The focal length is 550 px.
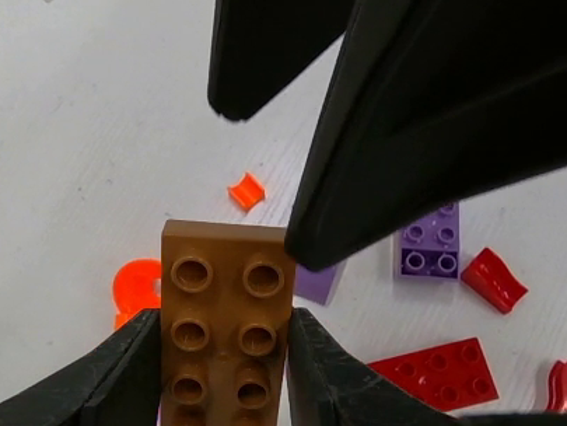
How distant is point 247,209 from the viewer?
322 millimetres

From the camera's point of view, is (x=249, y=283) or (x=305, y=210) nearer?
(x=305, y=210)

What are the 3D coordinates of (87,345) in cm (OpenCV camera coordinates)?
(-11.0, 7.4, 29.4)

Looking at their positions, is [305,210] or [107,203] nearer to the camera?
[305,210]

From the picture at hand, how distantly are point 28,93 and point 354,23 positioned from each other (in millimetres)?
334

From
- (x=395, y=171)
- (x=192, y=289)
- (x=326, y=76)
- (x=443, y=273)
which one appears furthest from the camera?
(x=326, y=76)

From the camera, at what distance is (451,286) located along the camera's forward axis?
0.30 metres

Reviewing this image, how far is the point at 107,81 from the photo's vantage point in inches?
14.24

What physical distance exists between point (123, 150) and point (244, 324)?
24.3cm

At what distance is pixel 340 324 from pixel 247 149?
0.12 meters

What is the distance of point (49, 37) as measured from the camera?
0.38 metres

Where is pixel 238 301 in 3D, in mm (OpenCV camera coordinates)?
(-11, 21, 126)

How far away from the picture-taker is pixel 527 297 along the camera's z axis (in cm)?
30.3

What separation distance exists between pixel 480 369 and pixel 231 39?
0.21m

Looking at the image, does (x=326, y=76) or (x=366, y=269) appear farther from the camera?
(x=326, y=76)

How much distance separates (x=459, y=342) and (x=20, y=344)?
0.780ft

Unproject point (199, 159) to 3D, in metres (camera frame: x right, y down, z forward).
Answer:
(-0.052, -0.033, 0.338)

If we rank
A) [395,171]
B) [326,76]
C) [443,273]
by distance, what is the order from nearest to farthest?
[395,171], [443,273], [326,76]

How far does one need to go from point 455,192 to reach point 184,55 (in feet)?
0.98

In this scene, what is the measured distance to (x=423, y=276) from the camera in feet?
0.95

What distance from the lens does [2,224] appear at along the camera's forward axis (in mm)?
323

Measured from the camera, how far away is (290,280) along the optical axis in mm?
125

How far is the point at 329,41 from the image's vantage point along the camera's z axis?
0.470 ft
